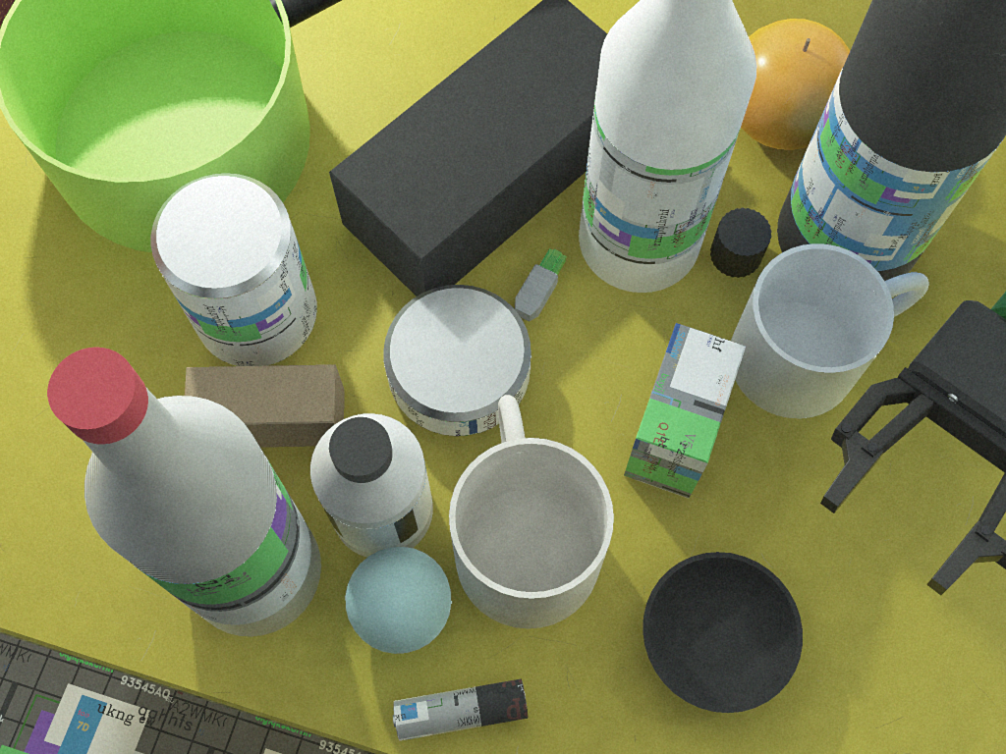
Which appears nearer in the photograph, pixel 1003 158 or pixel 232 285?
pixel 232 285

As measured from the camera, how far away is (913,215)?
0.67 meters

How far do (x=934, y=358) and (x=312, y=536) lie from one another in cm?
34.2

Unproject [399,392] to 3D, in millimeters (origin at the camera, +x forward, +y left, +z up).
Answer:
(717, 59, -9)

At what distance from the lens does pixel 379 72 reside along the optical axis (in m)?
0.83

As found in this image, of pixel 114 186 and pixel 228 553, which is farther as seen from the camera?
pixel 114 186

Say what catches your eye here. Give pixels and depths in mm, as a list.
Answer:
- battery (460, 710): 667 mm
- box (685, 410): 671 mm

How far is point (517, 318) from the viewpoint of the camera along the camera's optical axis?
28.81 inches

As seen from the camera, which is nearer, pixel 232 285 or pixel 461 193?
pixel 232 285

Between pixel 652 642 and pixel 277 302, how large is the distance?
27.5 cm

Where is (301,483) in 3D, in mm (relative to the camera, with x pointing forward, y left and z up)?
(732, 117, -62)

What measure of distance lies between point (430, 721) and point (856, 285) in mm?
338

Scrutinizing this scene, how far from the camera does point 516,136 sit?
736 mm

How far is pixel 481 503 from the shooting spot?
28.15 inches

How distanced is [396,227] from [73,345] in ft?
0.70

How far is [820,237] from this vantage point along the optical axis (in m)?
0.73

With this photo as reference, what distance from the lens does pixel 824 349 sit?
0.76 m

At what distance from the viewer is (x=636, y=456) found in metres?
0.69
